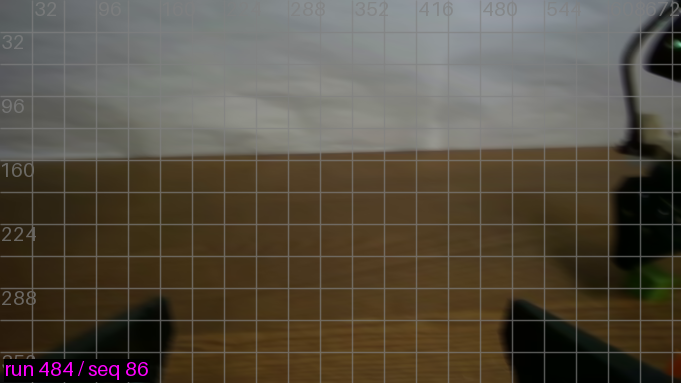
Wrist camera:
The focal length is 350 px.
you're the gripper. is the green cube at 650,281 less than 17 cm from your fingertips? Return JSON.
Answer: {"answer": false}
